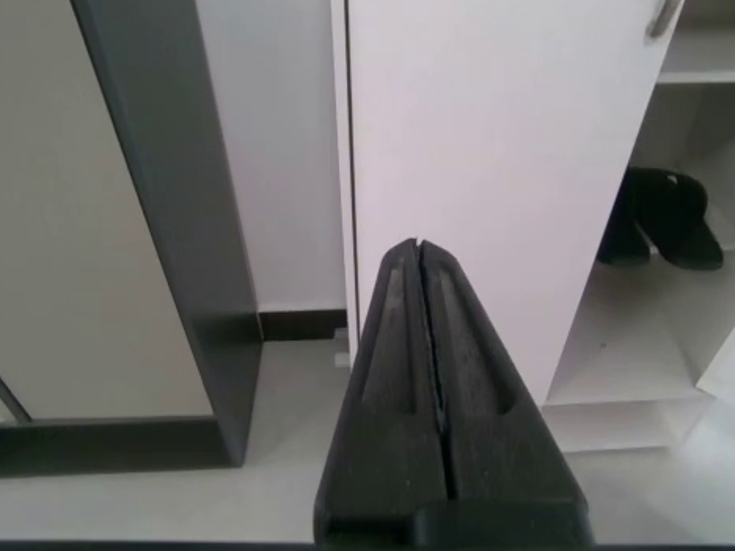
How far away from the viewer does pixel (189, 474) sit?
(1) 788 mm
(2) 3670 mm
(3) 1701 mm
Answer:
1
Of pixel (340, 140) and pixel (197, 131), which is a longer way from the camera?
(1) pixel (340, 140)
(2) pixel (197, 131)
Answer:
2
How far away from the viewer does pixel (281, 408) sit?
(1) 1480 mm
(2) 878 mm
(3) 309 mm
(4) 521 mm
Answer:
2
